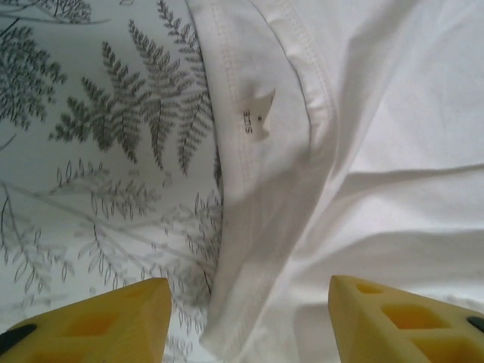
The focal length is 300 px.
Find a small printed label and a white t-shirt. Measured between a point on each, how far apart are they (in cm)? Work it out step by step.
Small printed label: at (255, 121), depth ~ 16.5 cm
White t-shirt: at (360, 183), depth ~ 18.2 cm
Difference in the image plane ~ 7.4 cm
Depth difference = 18.2 - 16.5 = 1.7 cm
Straight-line distance = sqrt(difference in the image plane**2 + depth difference**2) = sqrt(7.4**2 + 1.7**2) = 7.6 cm
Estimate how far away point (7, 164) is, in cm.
13.2
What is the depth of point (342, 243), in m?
0.176
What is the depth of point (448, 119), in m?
0.204
